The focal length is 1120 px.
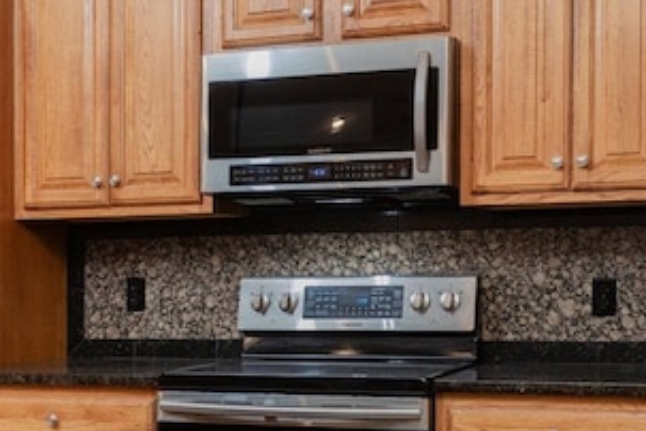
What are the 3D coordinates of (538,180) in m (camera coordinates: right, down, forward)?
(0.55, -0.09, 2.88)

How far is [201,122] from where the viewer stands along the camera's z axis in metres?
3.18

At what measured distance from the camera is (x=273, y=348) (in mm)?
3314

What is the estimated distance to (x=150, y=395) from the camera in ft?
9.44

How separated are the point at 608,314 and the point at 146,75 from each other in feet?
4.82

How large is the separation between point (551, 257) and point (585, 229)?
0.40 feet

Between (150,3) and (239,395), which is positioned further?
(150,3)

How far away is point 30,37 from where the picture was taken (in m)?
3.38

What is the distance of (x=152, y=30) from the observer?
3.26 m

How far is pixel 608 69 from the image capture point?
9.27 feet

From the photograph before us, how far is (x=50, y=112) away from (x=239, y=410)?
45.4 inches

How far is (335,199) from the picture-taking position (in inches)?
124

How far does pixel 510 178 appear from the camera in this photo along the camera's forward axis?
2904mm

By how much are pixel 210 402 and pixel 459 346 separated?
29.9 inches

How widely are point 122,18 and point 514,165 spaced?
122cm

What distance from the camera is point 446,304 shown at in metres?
3.15

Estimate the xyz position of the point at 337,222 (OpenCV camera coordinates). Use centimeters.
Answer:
(4, 2, 335)

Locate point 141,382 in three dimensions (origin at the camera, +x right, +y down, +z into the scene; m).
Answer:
(-0.46, 0.43, 2.86)

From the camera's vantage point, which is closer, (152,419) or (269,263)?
(152,419)

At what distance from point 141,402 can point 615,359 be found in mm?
1287
